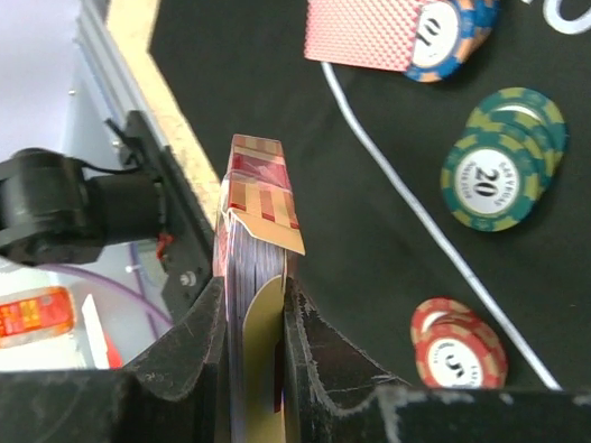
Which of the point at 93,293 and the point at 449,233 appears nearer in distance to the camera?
the point at 449,233

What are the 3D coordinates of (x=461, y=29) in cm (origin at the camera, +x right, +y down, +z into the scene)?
(6.6, -7.6, 19.9)

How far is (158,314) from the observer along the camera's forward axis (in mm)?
495

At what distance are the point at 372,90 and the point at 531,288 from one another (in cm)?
12.1

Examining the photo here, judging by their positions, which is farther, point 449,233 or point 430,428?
point 449,233

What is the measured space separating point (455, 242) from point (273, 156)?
10.0 centimetres

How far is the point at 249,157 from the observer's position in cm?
17.7

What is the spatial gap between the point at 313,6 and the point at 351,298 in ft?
0.552

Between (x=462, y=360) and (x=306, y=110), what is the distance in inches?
6.46

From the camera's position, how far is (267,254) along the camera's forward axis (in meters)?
0.118

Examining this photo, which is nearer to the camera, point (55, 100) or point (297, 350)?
point (297, 350)

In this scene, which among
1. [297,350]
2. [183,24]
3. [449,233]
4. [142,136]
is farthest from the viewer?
[142,136]

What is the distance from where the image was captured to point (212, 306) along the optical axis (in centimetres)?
11.4

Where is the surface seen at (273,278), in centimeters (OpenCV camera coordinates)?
(-0.6, 1.4, 11.7)

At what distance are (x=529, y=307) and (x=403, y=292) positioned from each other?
0.065 meters

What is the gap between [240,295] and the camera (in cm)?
11.6

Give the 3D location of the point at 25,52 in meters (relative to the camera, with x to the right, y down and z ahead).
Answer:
(-0.336, -0.210, 0.583)

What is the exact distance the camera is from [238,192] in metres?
0.140

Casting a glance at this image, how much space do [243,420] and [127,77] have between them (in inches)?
18.27

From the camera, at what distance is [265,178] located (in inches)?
6.18

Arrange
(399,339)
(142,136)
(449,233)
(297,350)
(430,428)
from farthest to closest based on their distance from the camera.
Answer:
(142,136) → (399,339) → (449,233) → (297,350) → (430,428)

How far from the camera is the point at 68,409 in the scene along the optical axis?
0.031m

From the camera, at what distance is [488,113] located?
0.202m
